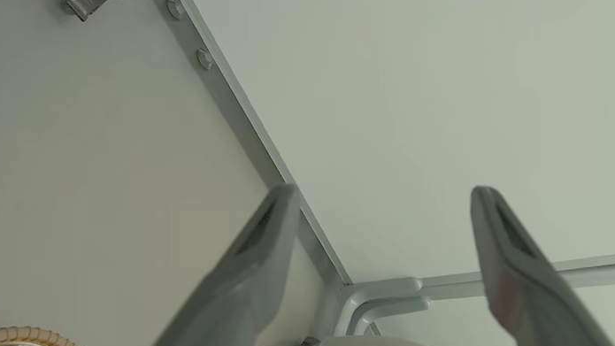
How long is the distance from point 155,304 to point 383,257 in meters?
0.467

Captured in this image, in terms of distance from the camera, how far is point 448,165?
725 millimetres

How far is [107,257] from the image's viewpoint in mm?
576

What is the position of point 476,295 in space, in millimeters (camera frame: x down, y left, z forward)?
(266, -368, 896)

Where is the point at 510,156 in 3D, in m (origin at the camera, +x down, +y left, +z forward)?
(-0.029, -0.337, 0.678)

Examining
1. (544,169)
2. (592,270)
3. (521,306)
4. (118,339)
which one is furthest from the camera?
(592,270)

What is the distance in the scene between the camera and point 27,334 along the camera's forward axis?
0.335 meters

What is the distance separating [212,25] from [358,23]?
234 millimetres

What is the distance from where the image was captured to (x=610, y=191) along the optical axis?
656mm

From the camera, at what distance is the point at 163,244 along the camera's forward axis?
0.653 metres

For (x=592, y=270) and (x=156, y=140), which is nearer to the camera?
(x=156, y=140)

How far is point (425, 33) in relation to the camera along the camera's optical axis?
1.988ft

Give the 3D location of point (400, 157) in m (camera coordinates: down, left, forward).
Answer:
(-0.028, -0.165, 0.746)

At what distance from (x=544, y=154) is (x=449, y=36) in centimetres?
25.3

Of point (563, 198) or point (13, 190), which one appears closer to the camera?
point (13, 190)

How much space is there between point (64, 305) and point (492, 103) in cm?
62.3

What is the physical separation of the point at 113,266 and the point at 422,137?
488 mm

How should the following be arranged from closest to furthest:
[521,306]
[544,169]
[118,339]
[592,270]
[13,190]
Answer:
1. [521,306]
2. [13,190]
3. [118,339]
4. [544,169]
5. [592,270]

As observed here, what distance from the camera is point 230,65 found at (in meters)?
0.738

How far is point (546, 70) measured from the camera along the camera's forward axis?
57.7 cm

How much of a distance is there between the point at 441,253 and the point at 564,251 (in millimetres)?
235

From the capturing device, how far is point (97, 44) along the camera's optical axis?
2.057 feet

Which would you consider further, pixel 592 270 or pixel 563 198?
pixel 592 270
